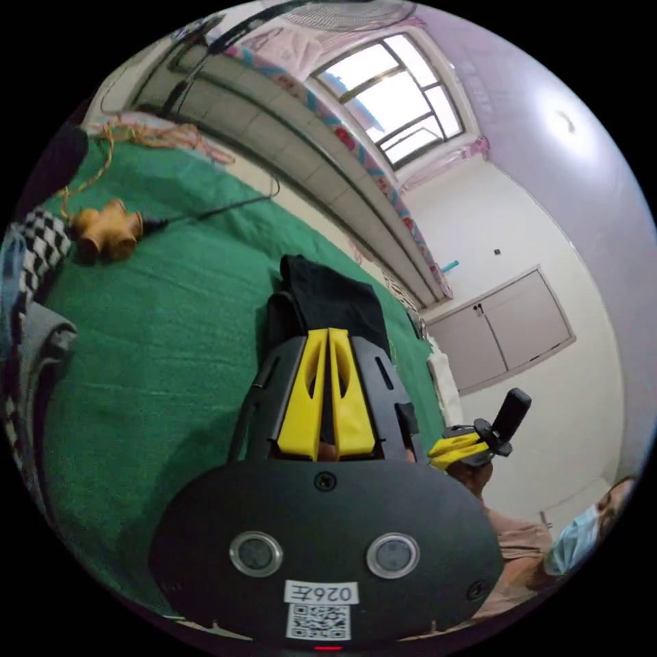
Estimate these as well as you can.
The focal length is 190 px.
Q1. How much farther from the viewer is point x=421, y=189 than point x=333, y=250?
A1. 2.28 m

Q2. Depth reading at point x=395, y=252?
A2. 1.50 m

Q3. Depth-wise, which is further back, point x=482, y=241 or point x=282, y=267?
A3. point x=482, y=241

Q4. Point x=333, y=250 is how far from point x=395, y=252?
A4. 1.19 m

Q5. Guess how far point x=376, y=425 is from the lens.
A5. 0.07 m

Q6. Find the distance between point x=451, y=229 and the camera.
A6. 2.42 m

